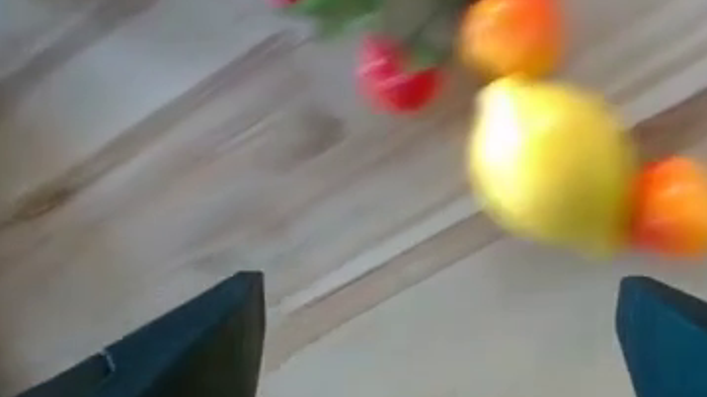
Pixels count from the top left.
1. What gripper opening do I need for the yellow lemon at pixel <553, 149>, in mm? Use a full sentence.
To grasp the yellow lemon at pixel <553, 149>, the gripper must open about 49 millimetres.
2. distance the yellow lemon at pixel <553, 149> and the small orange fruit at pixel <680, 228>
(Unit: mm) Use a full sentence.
From the yellow lemon at pixel <553, 149> to the small orange fruit at pixel <680, 228> it is 47 millimetres.
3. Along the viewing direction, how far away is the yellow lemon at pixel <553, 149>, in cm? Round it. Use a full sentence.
The yellow lemon at pixel <553, 149> is at a depth of 18 centimetres.
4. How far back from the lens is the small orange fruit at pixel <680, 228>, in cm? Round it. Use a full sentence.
The camera is separated from the small orange fruit at pixel <680, 228> by 19 centimetres.
